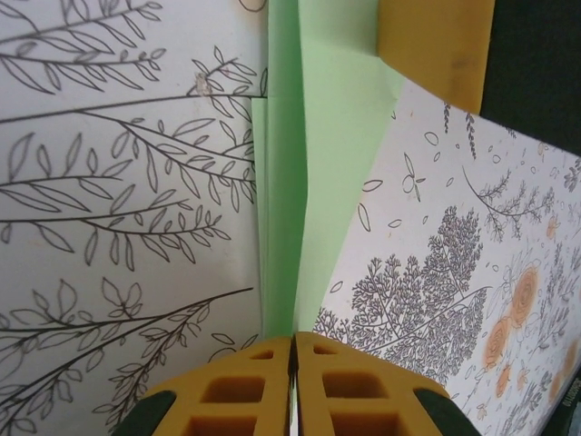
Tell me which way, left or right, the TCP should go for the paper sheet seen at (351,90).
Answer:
right
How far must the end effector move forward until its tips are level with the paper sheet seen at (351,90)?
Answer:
about 3.4 cm
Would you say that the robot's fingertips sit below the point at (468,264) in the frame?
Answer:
yes
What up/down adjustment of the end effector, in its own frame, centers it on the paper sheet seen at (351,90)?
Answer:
up by 6.1 cm
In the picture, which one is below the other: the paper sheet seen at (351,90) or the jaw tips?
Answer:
the jaw tips
